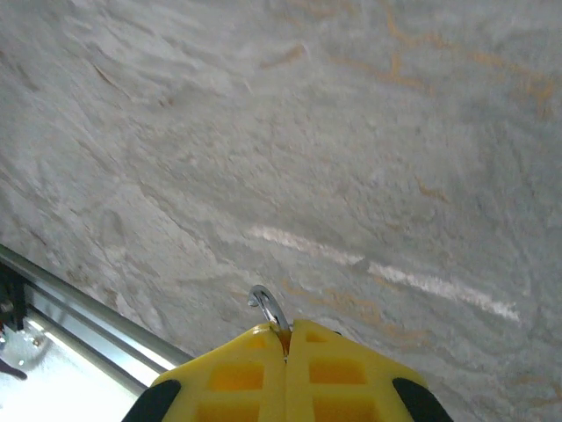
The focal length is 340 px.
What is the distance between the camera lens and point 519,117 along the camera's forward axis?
0.391 feet

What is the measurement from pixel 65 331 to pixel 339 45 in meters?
0.357

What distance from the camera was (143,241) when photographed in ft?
0.789

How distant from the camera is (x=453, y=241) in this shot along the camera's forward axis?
0.454 feet

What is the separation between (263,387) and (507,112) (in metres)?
0.122

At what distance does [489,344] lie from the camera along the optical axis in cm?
13.9

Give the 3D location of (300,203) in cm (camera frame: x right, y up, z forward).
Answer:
(0.9, 0.4, 17.1)

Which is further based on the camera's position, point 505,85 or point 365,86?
point 365,86

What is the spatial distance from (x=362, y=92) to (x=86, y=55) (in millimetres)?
196

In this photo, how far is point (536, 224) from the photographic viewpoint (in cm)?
12.3

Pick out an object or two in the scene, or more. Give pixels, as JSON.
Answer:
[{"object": "tiny bluish-grey metal padlock", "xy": [266, 306]}]

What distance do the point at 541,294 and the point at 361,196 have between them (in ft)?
0.253

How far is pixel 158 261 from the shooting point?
0.776 feet

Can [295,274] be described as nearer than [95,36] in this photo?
Yes

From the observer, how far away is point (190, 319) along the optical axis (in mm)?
232

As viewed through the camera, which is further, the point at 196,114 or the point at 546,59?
the point at 196,114

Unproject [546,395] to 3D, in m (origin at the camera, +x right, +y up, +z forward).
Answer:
(0.103, -0.072, 0.133)

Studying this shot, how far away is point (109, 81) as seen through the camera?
22.5 cm
